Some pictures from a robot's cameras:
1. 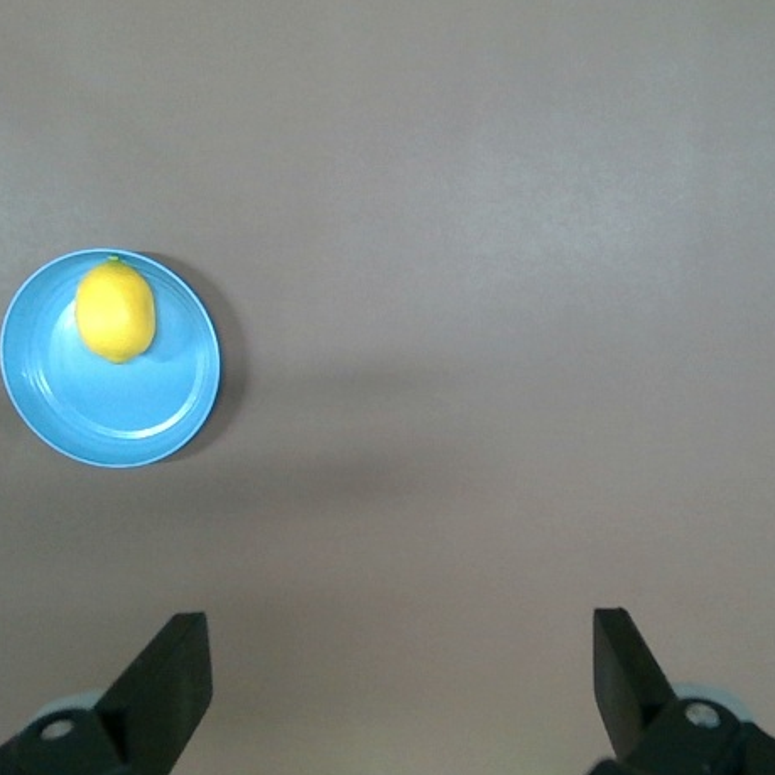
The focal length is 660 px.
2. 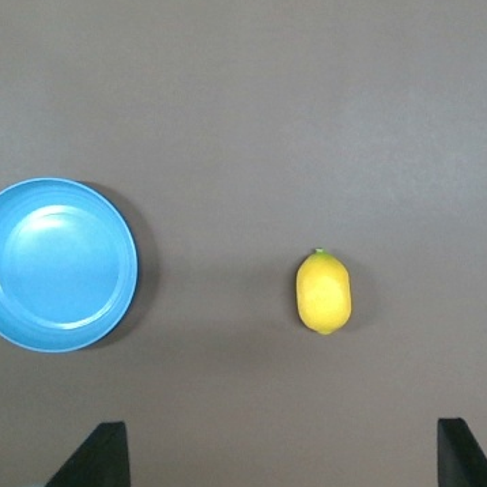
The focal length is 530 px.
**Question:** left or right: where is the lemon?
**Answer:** Right

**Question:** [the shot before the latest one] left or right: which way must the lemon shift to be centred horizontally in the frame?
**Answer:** Right

